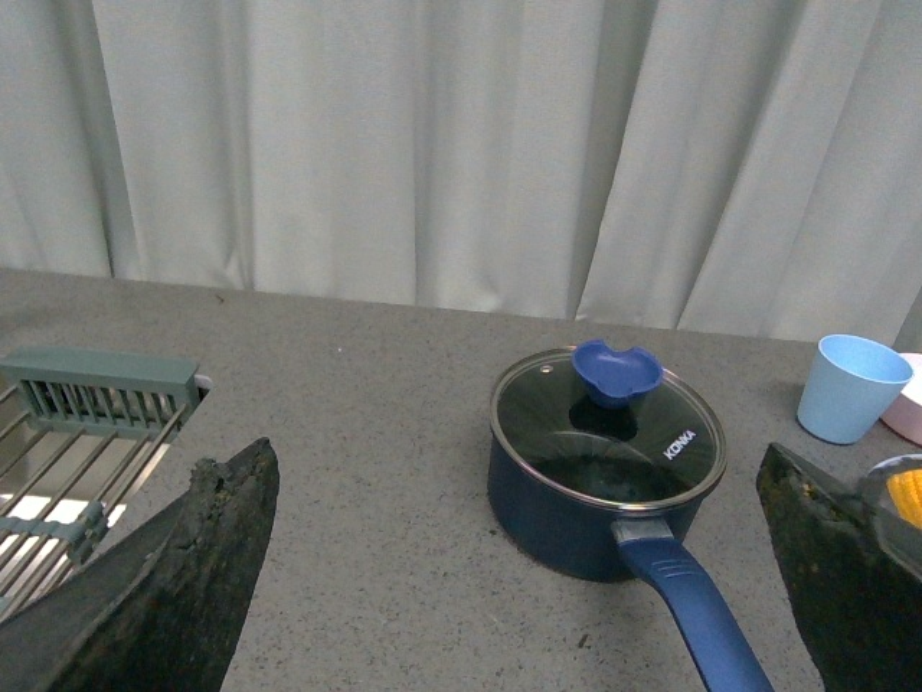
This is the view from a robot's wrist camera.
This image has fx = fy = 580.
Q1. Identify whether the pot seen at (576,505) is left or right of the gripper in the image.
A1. right

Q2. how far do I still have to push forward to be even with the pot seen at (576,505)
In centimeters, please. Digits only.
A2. 18.2

